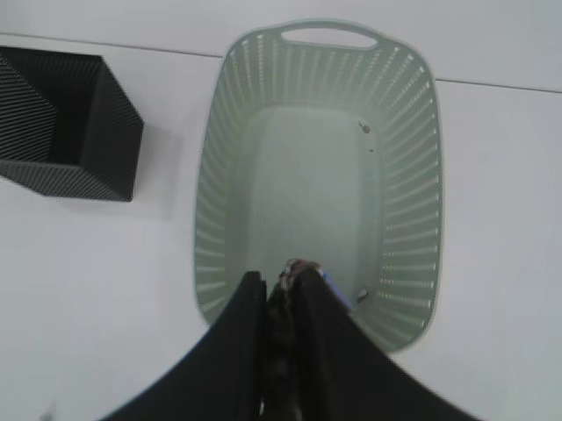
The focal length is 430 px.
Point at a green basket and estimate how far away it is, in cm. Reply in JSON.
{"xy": [320, 171], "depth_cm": 36.9}
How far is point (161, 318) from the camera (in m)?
0.34
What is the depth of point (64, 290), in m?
0.34
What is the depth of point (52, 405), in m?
0.32
